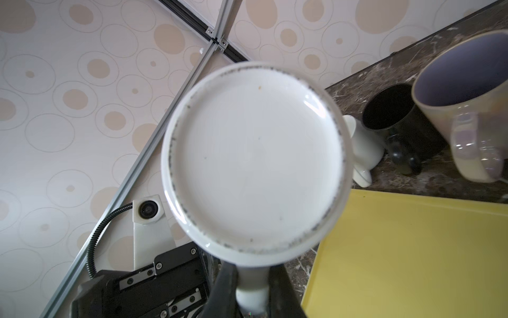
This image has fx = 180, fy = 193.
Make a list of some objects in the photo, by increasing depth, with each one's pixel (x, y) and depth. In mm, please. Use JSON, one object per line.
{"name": "black mug", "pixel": [409, 138], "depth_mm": 260}
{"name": "yellow tray", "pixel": [390, 255], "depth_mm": 261}

